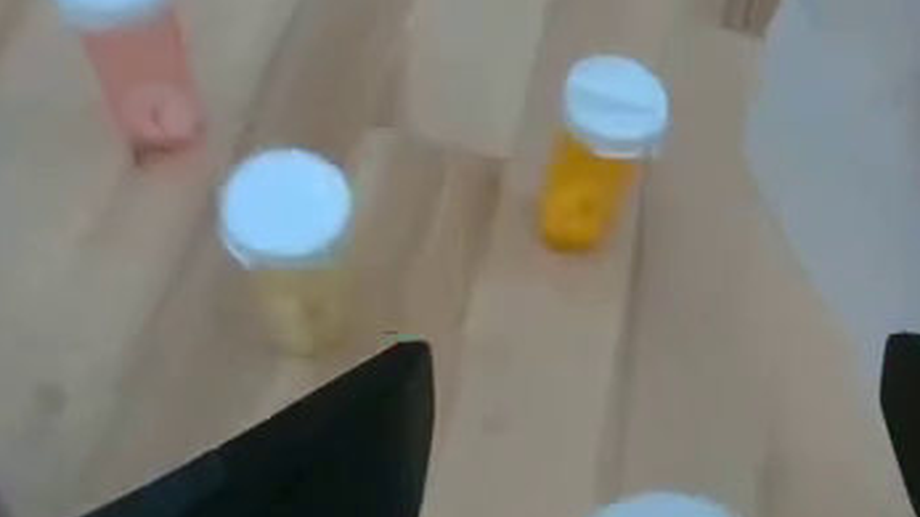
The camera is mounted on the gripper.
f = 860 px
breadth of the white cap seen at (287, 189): 1.0 in.
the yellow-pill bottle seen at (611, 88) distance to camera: 8.3 in.
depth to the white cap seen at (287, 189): 7.1 in.
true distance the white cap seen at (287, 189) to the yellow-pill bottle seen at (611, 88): 3.2 in.
